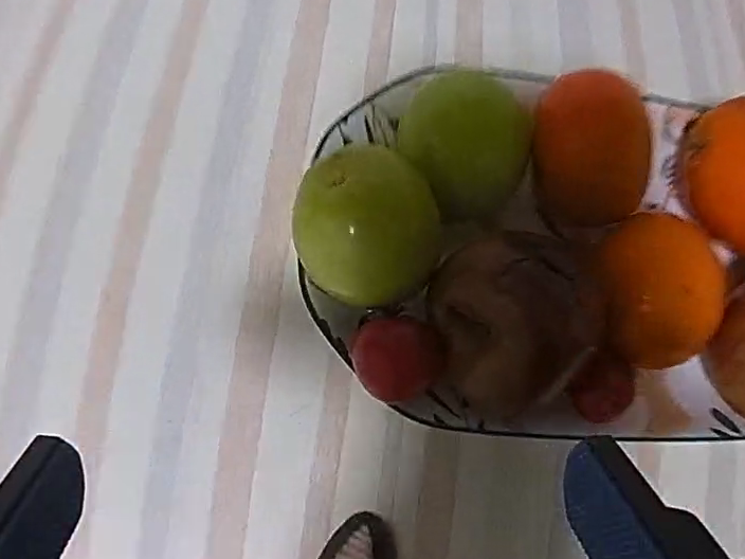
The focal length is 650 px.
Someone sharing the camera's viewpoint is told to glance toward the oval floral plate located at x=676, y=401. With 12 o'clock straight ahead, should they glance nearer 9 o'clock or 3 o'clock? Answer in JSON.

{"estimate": "3 o'clock"}

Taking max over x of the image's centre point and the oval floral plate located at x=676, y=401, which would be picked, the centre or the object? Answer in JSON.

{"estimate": "the object"}

